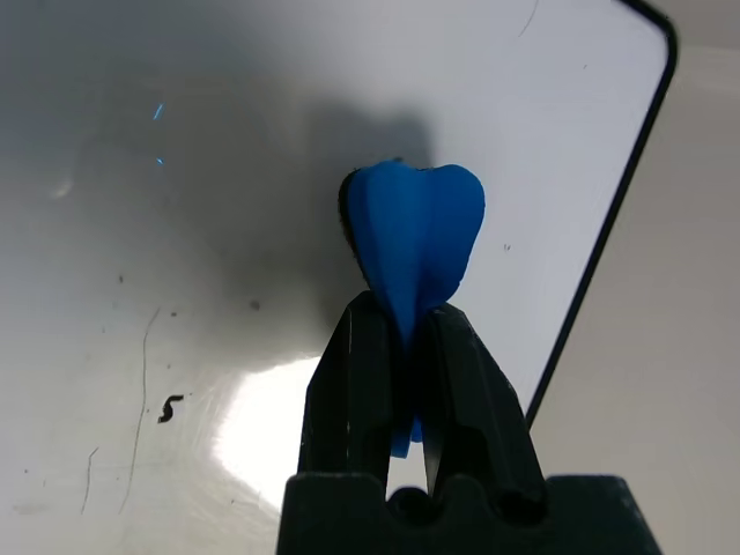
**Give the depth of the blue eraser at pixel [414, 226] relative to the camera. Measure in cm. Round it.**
Around 11 cm.

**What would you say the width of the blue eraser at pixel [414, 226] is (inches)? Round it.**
1 in

